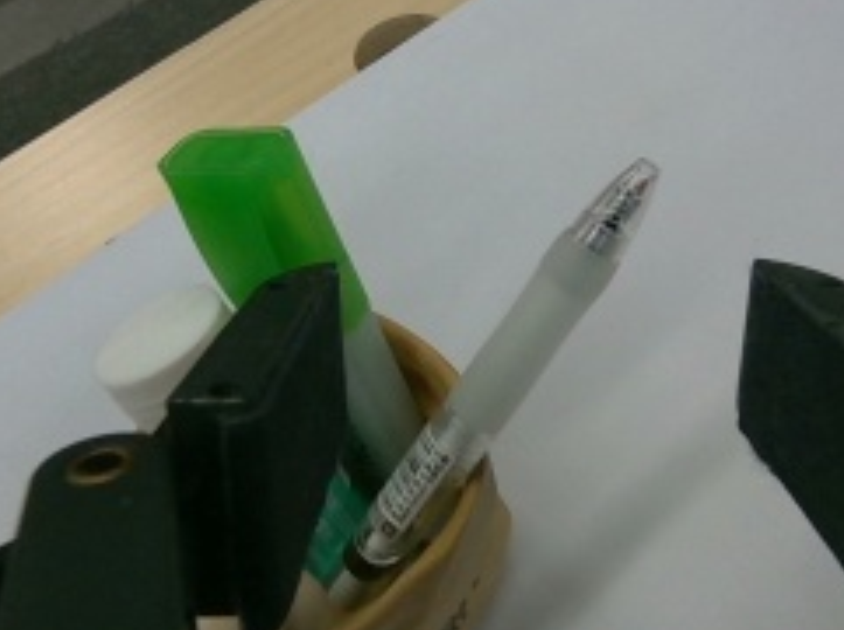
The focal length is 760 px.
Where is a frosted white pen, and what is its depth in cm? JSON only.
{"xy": [579, 267], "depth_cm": 12.5}
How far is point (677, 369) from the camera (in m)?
0.234
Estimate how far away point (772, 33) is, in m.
0.308
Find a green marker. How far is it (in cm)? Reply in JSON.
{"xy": [239, 180], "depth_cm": 12.1}
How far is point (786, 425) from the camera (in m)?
0.093
